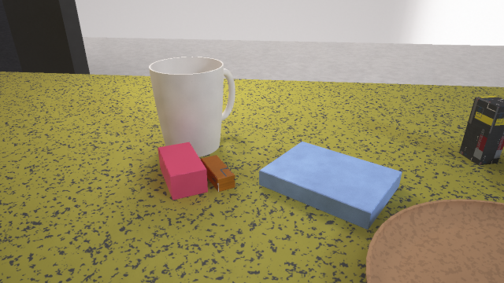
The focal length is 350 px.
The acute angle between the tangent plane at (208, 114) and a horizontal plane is 85°.
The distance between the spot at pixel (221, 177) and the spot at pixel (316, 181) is 10.5 centimeters.
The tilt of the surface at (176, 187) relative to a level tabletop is 90°.
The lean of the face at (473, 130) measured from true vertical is 0°.
